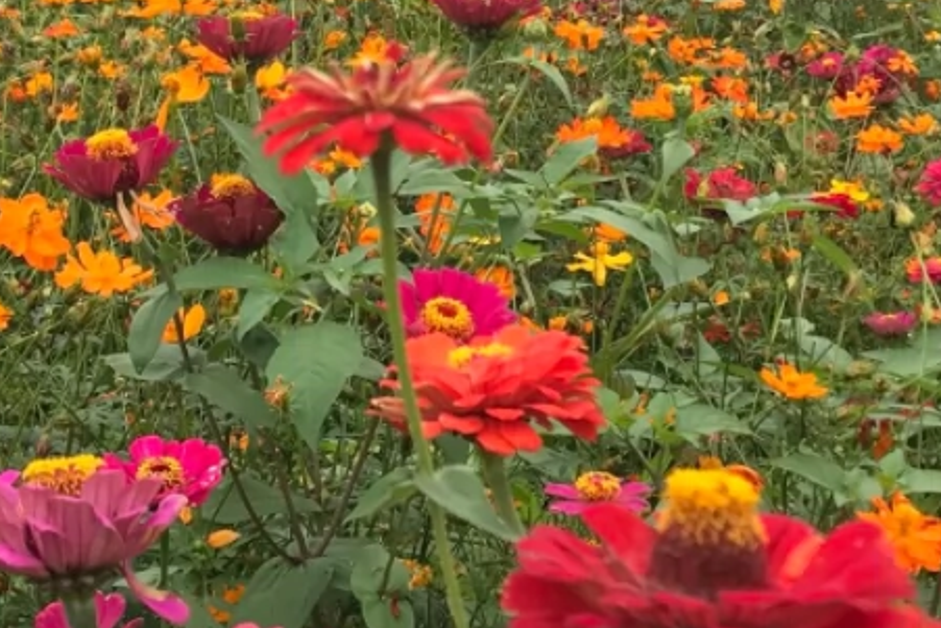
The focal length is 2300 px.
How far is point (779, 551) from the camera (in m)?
0.603
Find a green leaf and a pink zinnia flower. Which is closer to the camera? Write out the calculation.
Green leaf: pixel (318, 370), depth ≈ 90.3 cm
Pink zinnia flower: pixel (51, 522), depth ≈ 73.1 cm
Comparison: 73.1 < 90.3
Answer: pink zinnia flower
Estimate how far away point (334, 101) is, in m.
0.659
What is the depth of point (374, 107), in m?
0.656
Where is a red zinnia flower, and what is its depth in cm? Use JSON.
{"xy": [378, 113], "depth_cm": 65.0}
